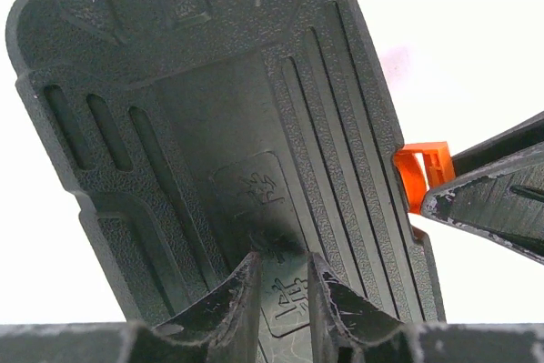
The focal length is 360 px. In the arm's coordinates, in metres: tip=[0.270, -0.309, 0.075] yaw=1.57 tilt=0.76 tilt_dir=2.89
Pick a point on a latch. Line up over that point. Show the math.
Latch: at (416, 176)
Going straight down, the gripper lands at: (283, 261)
Offset right in the image ≈ 0.059 m
Offset up in the image ≈ 0.034 m
Image right, in the arm's axes = (cos(yaw), sin(yaw)) = (cos(1.57), sin(1.57)) = (0.001, 1.000)
Image up, in the arm's axes = (-sin(yaw), cos(yaw)) = (-1.000, 0.001)
Move = offset right × image right + offset up × image up = 0.059 × (0.001, 1.000) + 0.034 × (-1.000, 0.001) = (-0.034, 0.059) m
Target = tip + move = (0.270, -0.309) + (-0.034, 0.059) = (0.236, -0.250) m
Length of the move = √((-0.034)² + 0.059²) = 0.068 m
Lined up already (within 0.02 m)? 0.068 ≥ 0.02, so no
